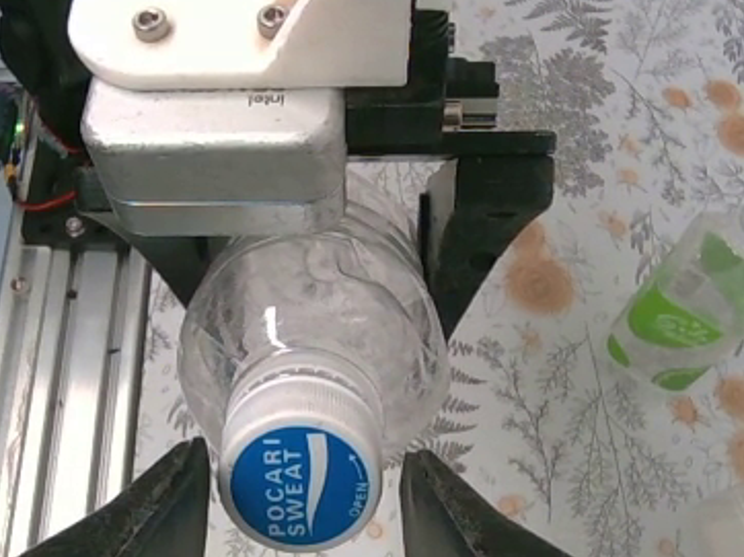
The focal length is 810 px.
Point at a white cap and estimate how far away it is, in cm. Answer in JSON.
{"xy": [301, 436], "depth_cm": 13.7}
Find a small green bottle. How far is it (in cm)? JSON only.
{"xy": [703, 301], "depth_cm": 40.8}
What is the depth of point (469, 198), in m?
0.181
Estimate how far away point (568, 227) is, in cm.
55.8
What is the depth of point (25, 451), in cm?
46.5
